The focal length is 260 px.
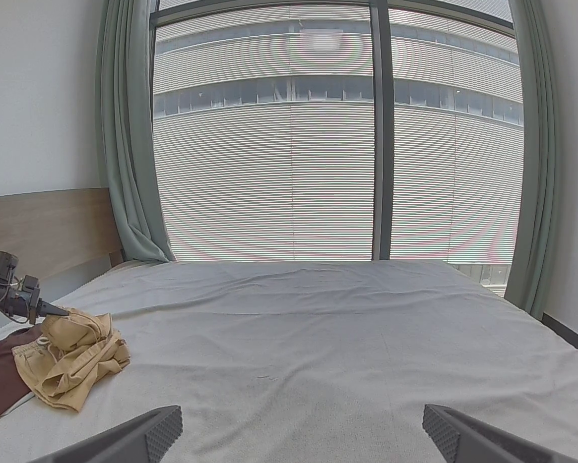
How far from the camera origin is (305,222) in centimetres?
154.1

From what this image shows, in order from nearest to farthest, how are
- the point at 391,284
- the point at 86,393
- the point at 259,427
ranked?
1. the point at 259,427
2. the point at 86,393
3. the point at 391,284

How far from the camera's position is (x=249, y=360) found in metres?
0.54

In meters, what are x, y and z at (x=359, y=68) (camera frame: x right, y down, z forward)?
(0.404, -0.983, 1.433)

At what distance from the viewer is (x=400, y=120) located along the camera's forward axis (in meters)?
1.37

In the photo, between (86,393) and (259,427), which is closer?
(259,427)

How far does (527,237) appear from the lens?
48.21 inches

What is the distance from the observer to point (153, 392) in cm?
43.3

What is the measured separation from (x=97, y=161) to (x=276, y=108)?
1.13m

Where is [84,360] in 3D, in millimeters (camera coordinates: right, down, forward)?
(-450, 257, 434)

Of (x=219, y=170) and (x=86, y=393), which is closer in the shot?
(x=86, y=393)

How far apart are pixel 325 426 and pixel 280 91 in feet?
5.21

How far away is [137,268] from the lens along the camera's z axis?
53.09 inches

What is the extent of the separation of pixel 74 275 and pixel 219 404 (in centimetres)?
123.2

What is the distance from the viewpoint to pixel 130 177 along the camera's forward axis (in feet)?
4.54

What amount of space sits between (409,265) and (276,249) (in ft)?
2.51

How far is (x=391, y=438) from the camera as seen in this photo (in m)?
0.30

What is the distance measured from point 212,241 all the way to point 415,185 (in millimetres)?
1232

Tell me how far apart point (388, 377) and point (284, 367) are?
221 mm

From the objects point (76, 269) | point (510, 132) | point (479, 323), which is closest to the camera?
point (479, 323)

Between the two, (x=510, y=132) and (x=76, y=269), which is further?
(x=510, y=132)

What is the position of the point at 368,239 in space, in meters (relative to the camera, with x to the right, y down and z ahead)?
(0.479, 0.040, 1.548)

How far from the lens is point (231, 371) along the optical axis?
0.50m
